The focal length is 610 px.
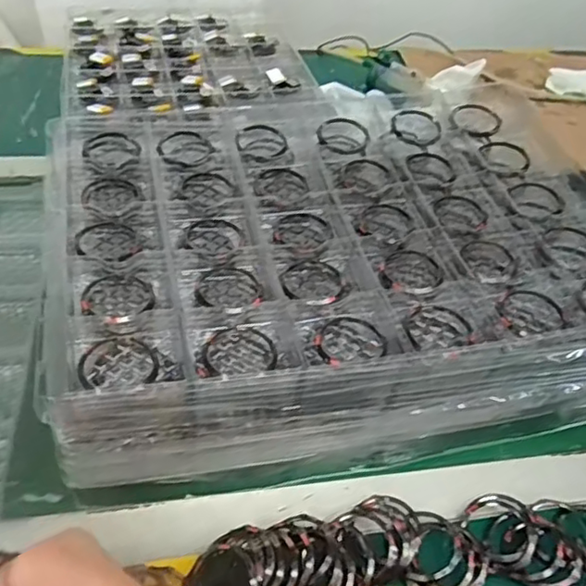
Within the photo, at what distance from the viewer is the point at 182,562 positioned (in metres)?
0.372

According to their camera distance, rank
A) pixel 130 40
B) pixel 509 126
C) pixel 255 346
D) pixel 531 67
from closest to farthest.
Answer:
pixel 255 346 → pixel 509 126 → pixel 130 40 → pixel 531 67

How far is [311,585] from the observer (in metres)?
0.353

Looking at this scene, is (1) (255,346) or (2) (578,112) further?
(2) (578,112)

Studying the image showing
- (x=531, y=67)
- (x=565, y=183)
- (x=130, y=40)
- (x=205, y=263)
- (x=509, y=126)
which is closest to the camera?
(x=205, y=263)

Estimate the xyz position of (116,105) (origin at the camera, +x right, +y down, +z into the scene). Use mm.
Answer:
(-203, -213, 705)

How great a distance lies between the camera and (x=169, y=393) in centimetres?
35.5

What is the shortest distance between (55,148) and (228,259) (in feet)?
0.563

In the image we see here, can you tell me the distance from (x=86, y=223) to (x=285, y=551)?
27.7 cm

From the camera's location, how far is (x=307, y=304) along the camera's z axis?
1.406ft

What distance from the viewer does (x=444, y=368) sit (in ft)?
1.327

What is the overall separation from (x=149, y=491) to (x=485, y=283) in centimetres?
28.7

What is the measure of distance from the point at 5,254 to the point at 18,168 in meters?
0.139

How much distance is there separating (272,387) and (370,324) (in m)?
0.084

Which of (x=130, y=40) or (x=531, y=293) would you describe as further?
(x=130, y=40)

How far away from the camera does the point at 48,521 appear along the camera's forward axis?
380 mm

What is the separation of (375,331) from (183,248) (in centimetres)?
15.5

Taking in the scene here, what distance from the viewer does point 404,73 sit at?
0.856 meters

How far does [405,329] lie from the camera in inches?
16.43

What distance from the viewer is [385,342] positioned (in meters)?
0.403

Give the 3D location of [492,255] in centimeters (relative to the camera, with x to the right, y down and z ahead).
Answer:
(15.9, -3.0, 48.7)

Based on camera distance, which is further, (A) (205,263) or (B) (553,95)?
(B) (553,95)

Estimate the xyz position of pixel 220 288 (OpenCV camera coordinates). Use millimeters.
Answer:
(-51, -3, 429)
